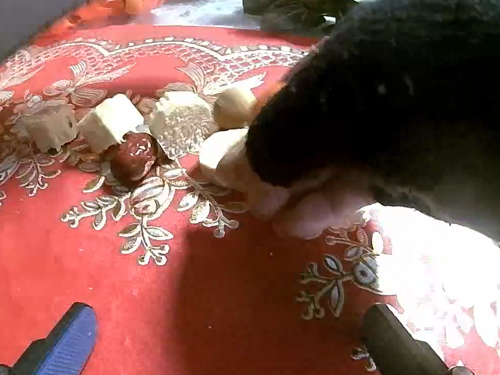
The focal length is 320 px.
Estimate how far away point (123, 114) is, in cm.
14.8
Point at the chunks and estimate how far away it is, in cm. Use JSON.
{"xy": [112, 125], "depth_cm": 14.6}
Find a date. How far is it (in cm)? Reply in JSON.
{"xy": [135, 161], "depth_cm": 14.4}
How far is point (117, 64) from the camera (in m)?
0.236
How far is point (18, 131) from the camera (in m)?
0.186
